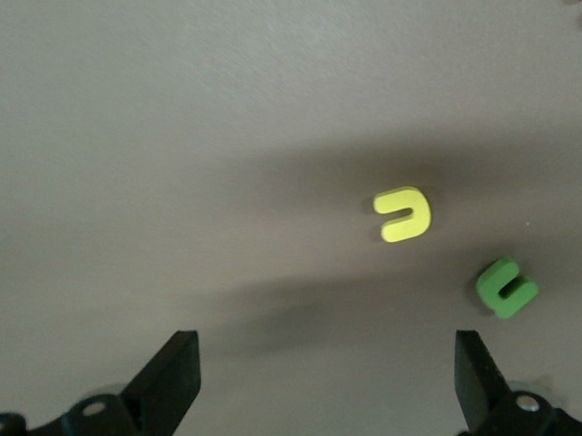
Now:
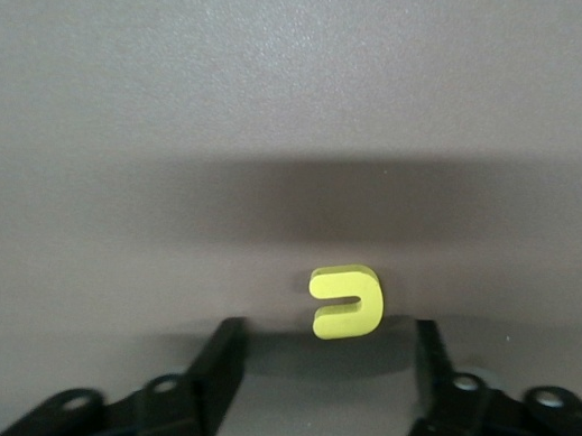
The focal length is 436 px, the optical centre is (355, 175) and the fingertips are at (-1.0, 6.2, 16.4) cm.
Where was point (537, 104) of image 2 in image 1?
[518, 44]
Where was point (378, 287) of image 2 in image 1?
[424, 199]
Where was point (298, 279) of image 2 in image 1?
[365, 204]
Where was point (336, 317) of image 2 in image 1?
[397, 225]
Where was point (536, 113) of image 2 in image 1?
[518, 51]
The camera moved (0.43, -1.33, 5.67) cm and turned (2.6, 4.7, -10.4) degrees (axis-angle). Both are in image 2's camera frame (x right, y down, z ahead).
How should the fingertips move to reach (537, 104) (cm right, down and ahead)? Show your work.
Same point in image 1: (518, 44)
Lens distortion: small
Corrected for the turn = (518, 44) rotated by (-2.6, -4.7, 10.4) degrees = (495, 96)
Disparity in x = 495 - 537 = -42 px
Pixels from centre = 495 - 355 = 140 px
Depth = (focal length * move right - pixels from centre * move ahead) / disparity = (436 * 0.43 - 140 * 5.67) / (-42) = (187.48 - 793.8) / (-42) = -606.32 / (-42) = 14.4 cm
Right of the camera = (x - centre x) * depth / focal length = (537 - 355) * 14.4 / 436 = 6.0 cm
Down from the camera = (y - centre y) * depth / focal length = (104 - 175) * 14.4 / 436 = -2.3 cm
From the fingertips = (right, down, depth) - fingertips = (6.0, -2.3, 14.4) - (-1.0, 6.2, 16.4) = (7.0, -8.5, -2.0) cm
Between the fingers? no
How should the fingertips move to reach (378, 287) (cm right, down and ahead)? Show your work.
Same point in image 1: (424, 199)
Lens distortion: small
Corrected for the turn = (424, 199) rotated by (-2.6, -4.7, 10.4) degrees = (381, 227)
Disparity in y = 227 - 287 = -60 px
Pixels from centre = 227 - 175 = 52 px
Depth = (focal length * move down - pixels from centre * move ahead) / disparity = (436 * (-1.33) - 52 * 5.67) / (-60) = (-579.88 - 294.84) / (-60) = -874.72 / (-60) = 14.6 cm
Right of the camera = (x - centre x) * depth / focal length = (378 - 355) * 14.6 / 436 = 0.8 cm
Down from the camera = (y - centre y) * depth / focal length = (287 - 175) * 14.6 / 436 = 3.8 cm
From the fingertips = (right, down, depth) - fingertips = (0.8, 3.8, 14.6) - (-1.0, 6.2, 16.4) = (1.8, -2.4, -1.8) cm
Between the fingers? no
